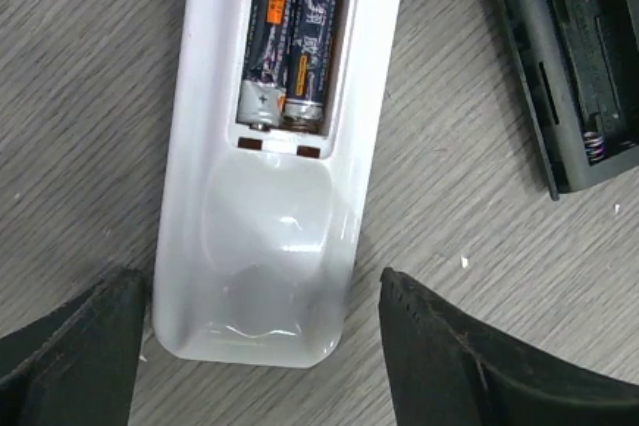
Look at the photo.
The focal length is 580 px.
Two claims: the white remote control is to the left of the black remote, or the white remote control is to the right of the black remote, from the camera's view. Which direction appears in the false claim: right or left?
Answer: right
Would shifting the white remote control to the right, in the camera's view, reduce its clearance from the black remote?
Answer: yes
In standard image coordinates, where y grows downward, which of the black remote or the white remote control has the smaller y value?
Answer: the black remote
